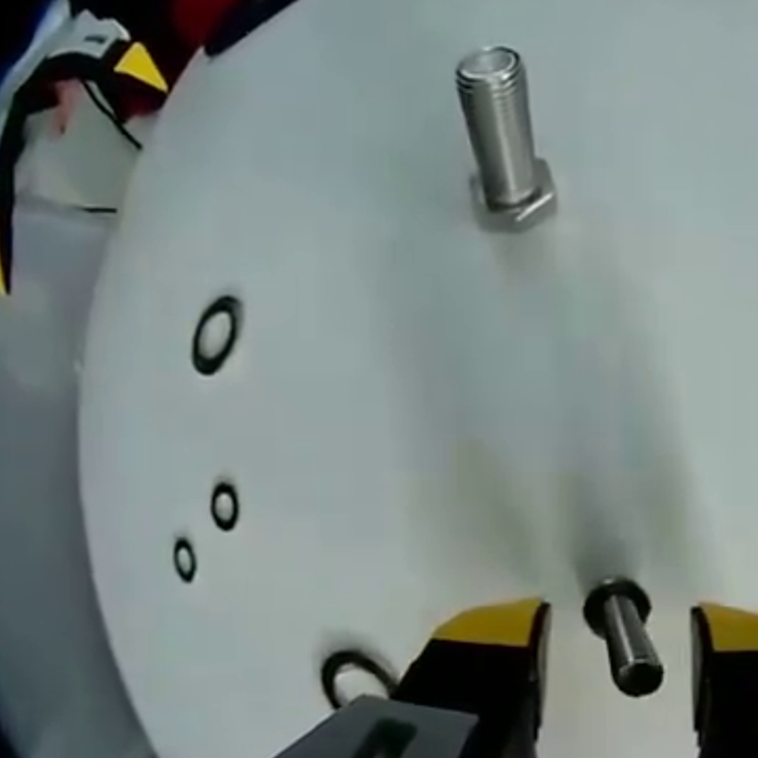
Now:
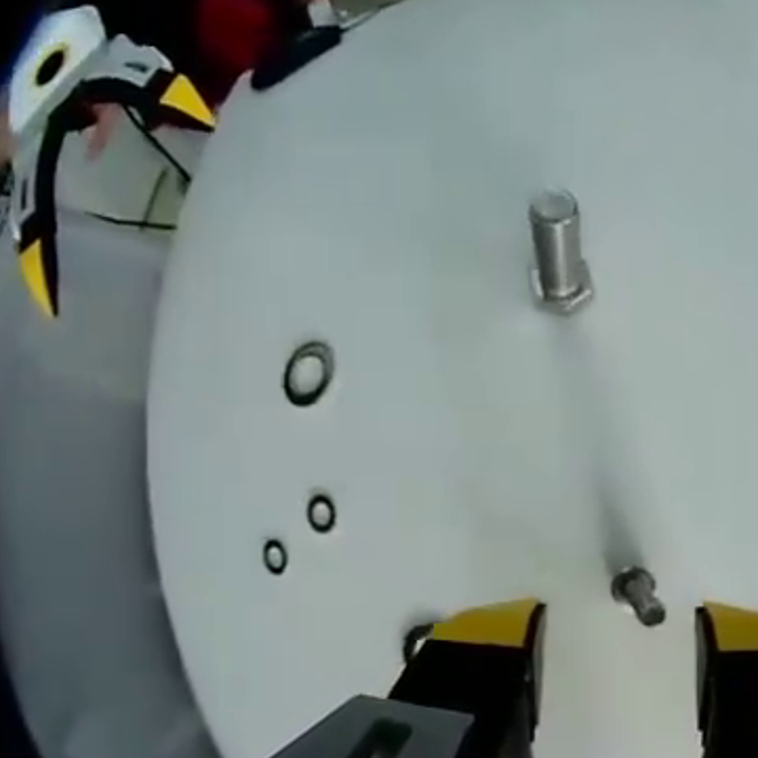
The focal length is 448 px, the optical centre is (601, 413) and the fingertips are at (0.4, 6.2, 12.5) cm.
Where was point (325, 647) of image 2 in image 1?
[245, 671]
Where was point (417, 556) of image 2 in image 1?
[334, 560]
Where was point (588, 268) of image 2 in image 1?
[549, 170]
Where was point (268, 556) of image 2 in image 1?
[178, 559]
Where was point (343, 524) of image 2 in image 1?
[246, 520]
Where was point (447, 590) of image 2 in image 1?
[375, 604]
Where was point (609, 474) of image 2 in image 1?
[578, 441]
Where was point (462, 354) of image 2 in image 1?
[387, 292]
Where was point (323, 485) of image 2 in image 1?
[228, 471]
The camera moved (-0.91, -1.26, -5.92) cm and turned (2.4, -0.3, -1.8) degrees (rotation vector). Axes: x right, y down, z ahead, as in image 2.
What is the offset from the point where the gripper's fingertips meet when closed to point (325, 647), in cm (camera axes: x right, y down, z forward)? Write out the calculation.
Match in image 1: (245, 671)
Lens distortion: too large to triangulate
Estimated depth ~ 17.1 cm
Right of the camera ~ -14.0 cm
Down from the camera ~ 11.8 cm
From the fingertips = (right, down, depth) - fingertips = (-14.0, 11.8, 17.1) - (0.4, 6.2, 12.5) = (-14.4, 5.6, 4.6) cm
Between the fingers? no
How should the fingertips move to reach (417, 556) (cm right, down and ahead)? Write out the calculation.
Match in image 1: (334, 560)
Lens distortion: too large to triangulate
Estimated depth ~ 18.6 cm
Right of the camera ~ -8.5 cm
Down from the camera ~ 6.6 cm
From the fingertips = (right, down, depth) - fingertips = (-8.5, 6.6, 18.6) - (0.4, 6.2, 12.5) = (-8.9, 0.4, 6.1) cm
Between the fingers? no
